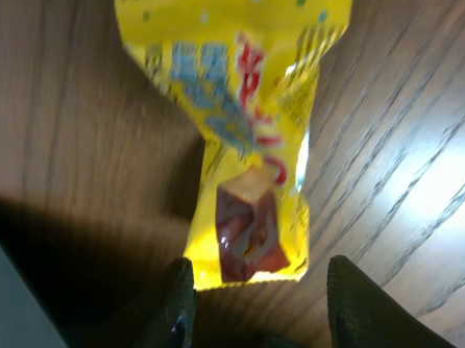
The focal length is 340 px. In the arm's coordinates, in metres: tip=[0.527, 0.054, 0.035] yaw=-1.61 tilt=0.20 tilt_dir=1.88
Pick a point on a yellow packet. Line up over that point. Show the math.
Yellow packet: at (228, 40)
Going straight down, the gripper lands at: (264, 250)
Error right in the image ≈ -0.009 m
Error up in the image ≈ 0.063 m
Image right, in the arm's axes = (cos(yaw), sin(yaw)) = (cos(-1.61), sin(-1.61)) = (-0.039, -0.999)
Image up, in the arm's axes = (-sin(yaw), cos(yaw)) = (0.999, -0.039)
Move = error right × image right + error up × image up = -0.009 × (-0.039, -0.999) + 0.063 × (0.999, -0.039) = (0.063, 0.007) m
Target = tip + move = (0.527, 0.054) + (0.063, 0.007) = (0.590, 0.061) m
Distance to move = √(0.063² + 0.007²) = 0.063 m
Lined up to begin with (within 0.02 m)? 0.063 ≥ 0.02, so no
